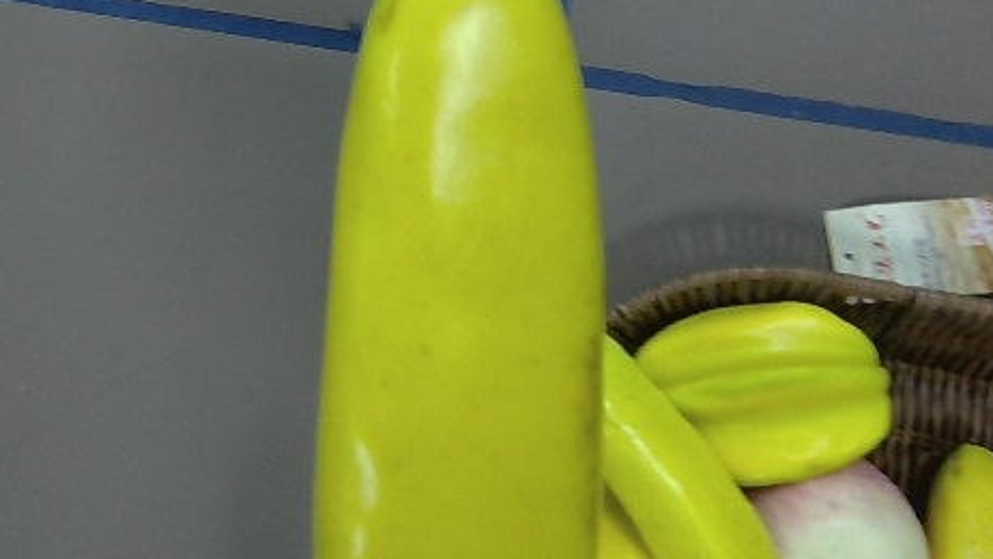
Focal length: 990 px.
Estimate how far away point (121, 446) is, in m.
0.496
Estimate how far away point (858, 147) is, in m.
0.445
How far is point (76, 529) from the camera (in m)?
0.499
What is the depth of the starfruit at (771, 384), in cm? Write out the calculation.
Physical size ≈ 7.2 cm
Opposite edges: (707, 439), (845, 323)
Apparent size = √((845 - 707)² + (439 - 323)²) = 180 px
Depth = focal length · physical size / apparent size = 990 · 7.2 / 180 = 39.6 cm
